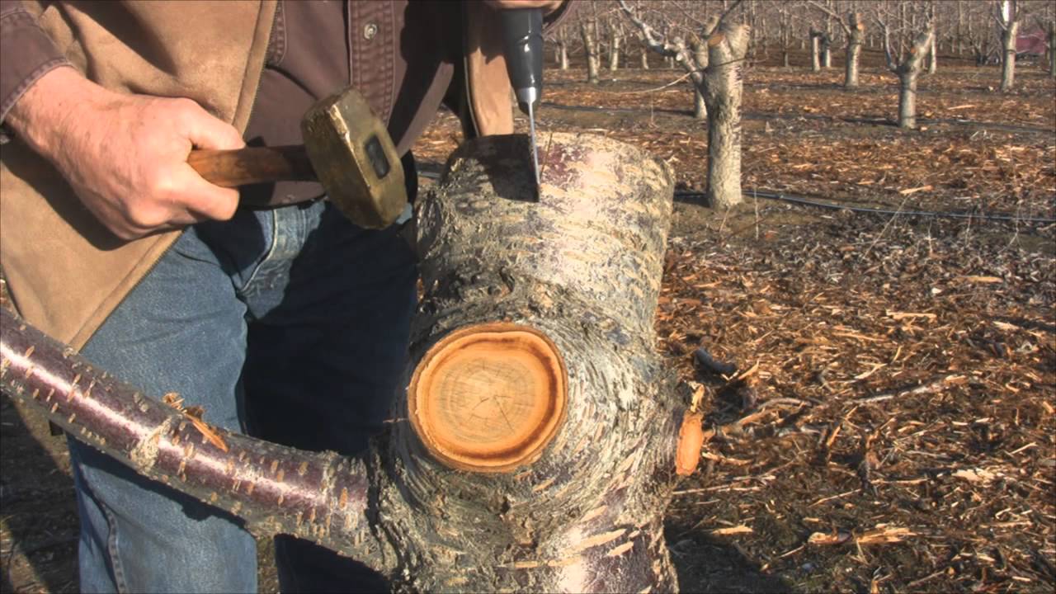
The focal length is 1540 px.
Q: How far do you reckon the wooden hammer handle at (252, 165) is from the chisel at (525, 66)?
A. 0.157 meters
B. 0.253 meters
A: B.
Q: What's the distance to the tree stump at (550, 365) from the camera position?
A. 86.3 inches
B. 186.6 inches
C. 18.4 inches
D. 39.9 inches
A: D.
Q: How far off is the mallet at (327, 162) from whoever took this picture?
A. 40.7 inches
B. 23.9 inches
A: A.
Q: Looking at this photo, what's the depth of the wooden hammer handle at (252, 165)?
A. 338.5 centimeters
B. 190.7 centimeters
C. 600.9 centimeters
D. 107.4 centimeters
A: D.
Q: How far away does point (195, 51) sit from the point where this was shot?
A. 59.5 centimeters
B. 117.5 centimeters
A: B.
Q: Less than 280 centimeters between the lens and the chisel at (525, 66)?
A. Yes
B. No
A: A.
